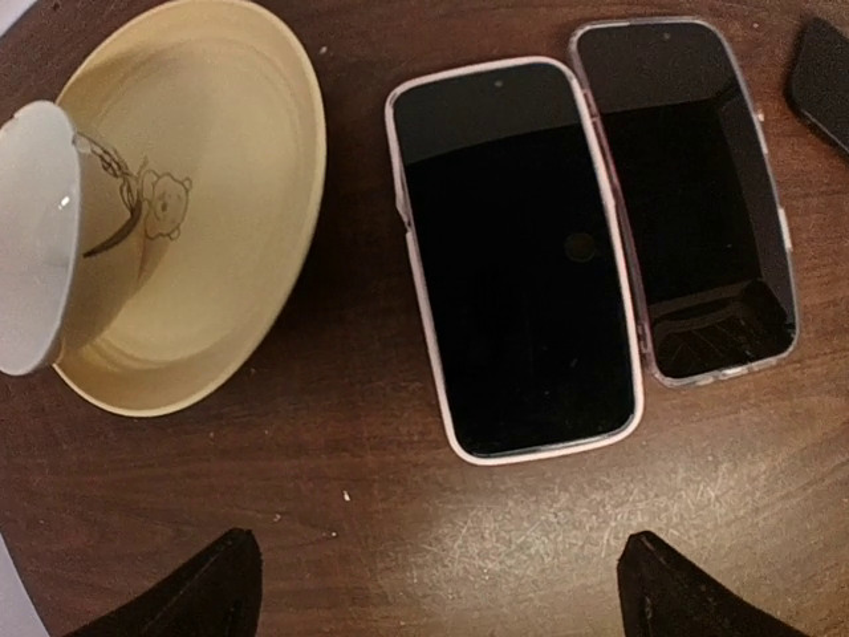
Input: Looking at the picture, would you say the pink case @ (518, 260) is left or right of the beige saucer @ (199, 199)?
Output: right
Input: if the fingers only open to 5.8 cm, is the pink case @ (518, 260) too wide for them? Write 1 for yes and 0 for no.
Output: 1
